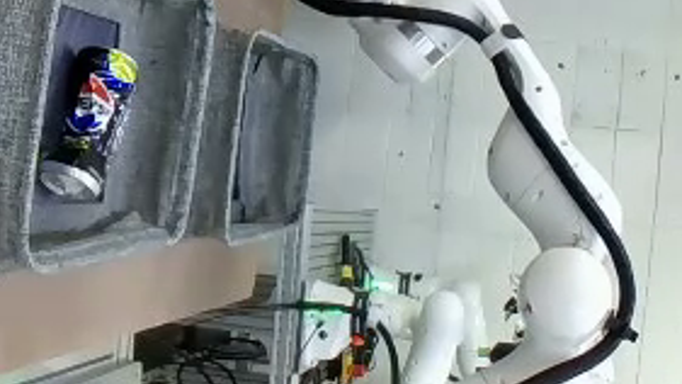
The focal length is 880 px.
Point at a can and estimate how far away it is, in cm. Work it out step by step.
Pixel: (74, 171)
Edges: (65, 200), (110, 49)
Apparent size = sqrt((110 - 65)**2 + (200 - 49)**2) = 158 px
Physical size ~ 12.2 cm
Distance = focal length * physical size / apparent size = 880 * 12.2 / 158 = 67.9 cm
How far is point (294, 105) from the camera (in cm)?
112.2
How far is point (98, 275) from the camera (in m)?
0.756
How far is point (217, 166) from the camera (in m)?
0.845
